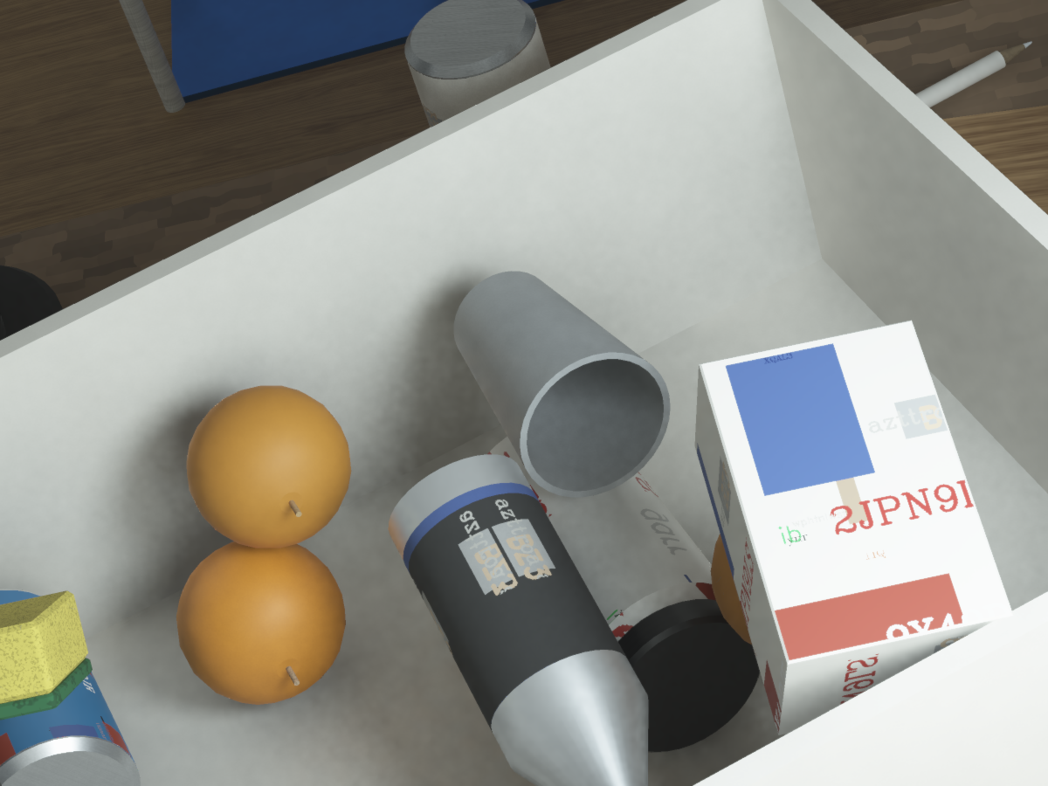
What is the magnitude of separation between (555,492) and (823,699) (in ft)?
0.708

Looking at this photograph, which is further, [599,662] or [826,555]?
[599,662]

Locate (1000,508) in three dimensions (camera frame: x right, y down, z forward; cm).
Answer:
(20.6, 5.0, 118.7)

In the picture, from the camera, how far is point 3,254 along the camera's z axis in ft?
4.945

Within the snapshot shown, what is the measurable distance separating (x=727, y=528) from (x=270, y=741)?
0.294 m

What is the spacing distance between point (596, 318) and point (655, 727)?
24.7 cm

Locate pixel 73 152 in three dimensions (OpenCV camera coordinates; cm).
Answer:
(-46.0, -24.6, 280.3)

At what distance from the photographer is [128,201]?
2719mm

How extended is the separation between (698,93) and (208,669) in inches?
13.33

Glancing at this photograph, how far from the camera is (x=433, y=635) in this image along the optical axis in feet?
3.990

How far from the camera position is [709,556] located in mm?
1209

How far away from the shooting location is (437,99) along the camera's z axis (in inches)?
52.34

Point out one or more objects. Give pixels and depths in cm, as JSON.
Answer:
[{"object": "box", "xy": [842, 514], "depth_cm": 94.6}, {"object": "pen", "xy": [969, 75], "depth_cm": 139.5}]

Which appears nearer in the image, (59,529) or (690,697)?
(690,697)

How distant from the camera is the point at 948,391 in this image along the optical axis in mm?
1245

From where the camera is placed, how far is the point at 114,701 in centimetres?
123.5

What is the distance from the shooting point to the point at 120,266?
58.01 inches

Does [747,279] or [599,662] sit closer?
[599,662]
